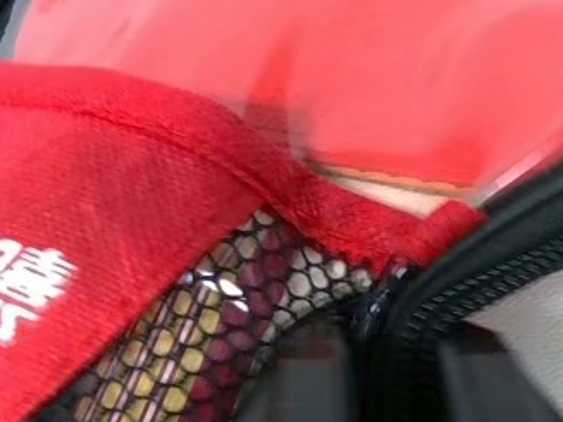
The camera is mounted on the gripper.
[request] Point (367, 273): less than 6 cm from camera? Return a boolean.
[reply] false
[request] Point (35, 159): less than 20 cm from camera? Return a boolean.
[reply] true
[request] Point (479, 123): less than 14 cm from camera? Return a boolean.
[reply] true
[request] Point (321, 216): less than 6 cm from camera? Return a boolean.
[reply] false
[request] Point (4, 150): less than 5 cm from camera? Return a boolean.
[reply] false
